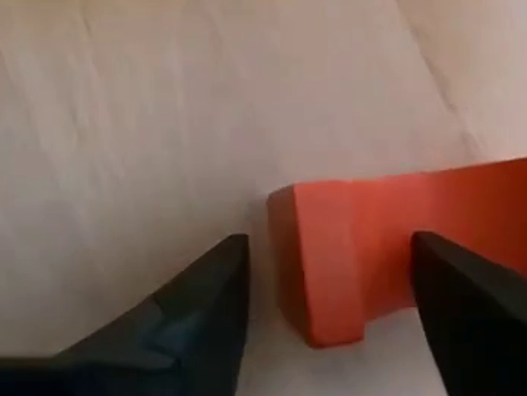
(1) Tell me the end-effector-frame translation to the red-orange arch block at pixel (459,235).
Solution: right by 1.1 in / up by 0.3 in / back by 0.0 in
